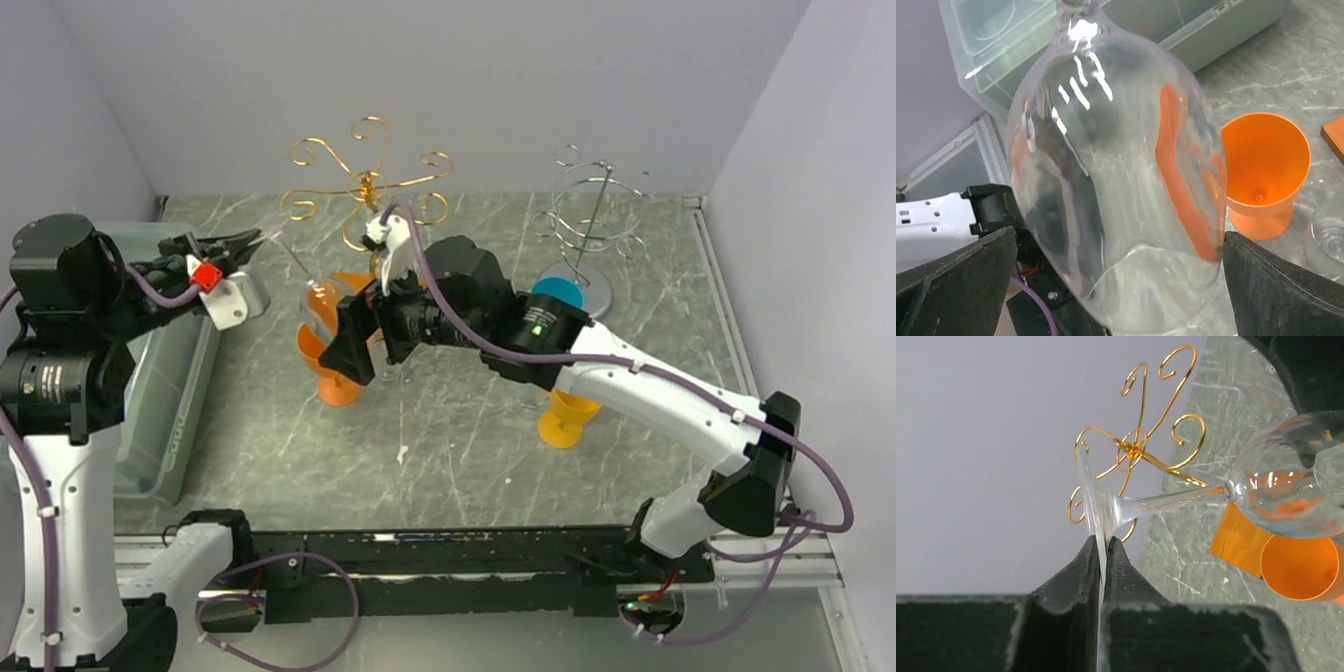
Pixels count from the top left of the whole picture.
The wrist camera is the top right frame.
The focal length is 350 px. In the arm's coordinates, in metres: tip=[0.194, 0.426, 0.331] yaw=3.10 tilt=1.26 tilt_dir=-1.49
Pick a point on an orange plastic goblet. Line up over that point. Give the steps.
Orange plastic goblet: pixel (1261, 172)
Spot straight below the gripper: (1117, 238)
Error right in the image ≈ 0.060 m
Error up in the image ≈ 0.117 m
Image right, in the arm's axes = (cos(yaw), sin(yaw)) = (cos(3.10), sin(3.10)) = (-0.999, 0.042)
Image up, in the arm's axes = (-sin(yaw), cos(yaw)) = (-0.042, -0.999)
Move = error right × image right + error up × image up = 0.060 × (-0.999, 0.042) + 0.117 × (-0.042, -0.999) = (-0.065, -0.114) m
Goal = tip + move = (0.194, 0.426) + (-0.065, -0.114) = (0.129, 0.312) m
Length of the move = √((-0.065)² + (-0.114)²) = 0.131 m
Lined up to begin with (within 0.02 m)? 0.131 ≥ 0.02, so no
